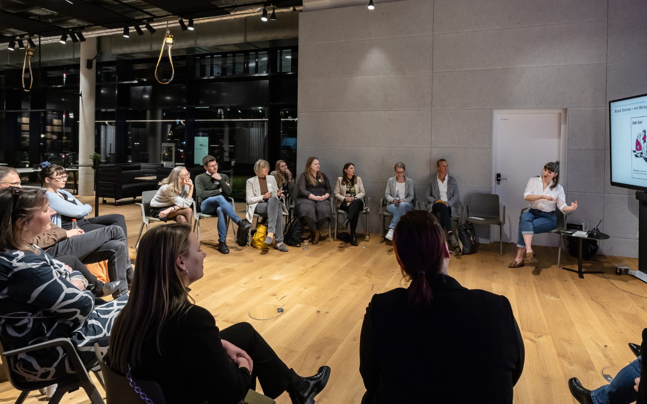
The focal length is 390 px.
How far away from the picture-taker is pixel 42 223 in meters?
1.92

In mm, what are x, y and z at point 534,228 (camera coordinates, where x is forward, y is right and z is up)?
(4684, 2626, -328)

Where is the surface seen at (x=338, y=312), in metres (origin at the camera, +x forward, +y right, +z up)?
(3.44, 0.14, -0.93)

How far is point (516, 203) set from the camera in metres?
5.63

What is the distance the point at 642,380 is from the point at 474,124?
4.99 meters

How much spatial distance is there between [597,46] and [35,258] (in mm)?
6205

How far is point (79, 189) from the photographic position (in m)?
10.6

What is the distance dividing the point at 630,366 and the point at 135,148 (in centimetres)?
1103

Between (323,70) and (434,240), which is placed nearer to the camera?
(434,240)

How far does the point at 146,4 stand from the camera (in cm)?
739

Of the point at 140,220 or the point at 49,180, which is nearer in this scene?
the point at 49,180

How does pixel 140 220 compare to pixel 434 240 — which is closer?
pixel 434 240

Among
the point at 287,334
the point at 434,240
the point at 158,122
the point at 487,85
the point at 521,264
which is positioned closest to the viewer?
the point at 434,240

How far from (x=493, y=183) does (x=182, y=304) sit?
17.4 feet

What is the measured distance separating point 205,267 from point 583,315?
12.5 ft

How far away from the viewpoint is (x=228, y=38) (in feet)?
27.0

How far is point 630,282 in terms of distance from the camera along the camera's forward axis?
3994mm

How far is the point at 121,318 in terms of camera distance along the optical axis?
1.34 m

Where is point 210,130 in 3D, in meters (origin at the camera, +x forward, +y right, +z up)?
(9.56, -2.64, 1.74)

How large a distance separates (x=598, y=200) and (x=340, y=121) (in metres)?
3.99

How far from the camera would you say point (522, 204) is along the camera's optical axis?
5576 millimetres

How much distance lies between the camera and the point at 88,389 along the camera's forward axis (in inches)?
70.5

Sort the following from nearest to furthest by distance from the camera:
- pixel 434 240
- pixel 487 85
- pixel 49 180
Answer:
1. pixel 434 240
2. pixel 49 180
3. pixel 487 85
